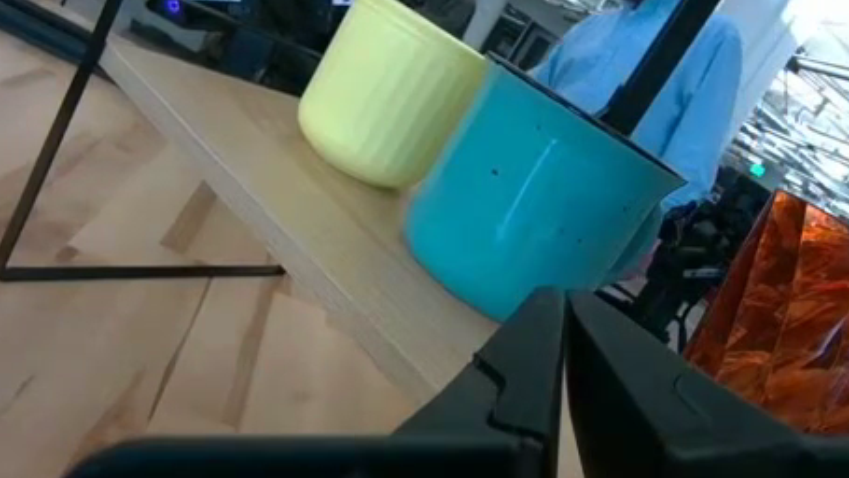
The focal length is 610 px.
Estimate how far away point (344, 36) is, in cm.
33.7
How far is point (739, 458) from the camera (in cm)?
4.2
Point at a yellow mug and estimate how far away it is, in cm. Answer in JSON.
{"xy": [398, 79], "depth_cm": 32.2}
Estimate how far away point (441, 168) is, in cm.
29.6
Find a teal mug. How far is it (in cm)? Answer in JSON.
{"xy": [534, 211], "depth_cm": 26.3}
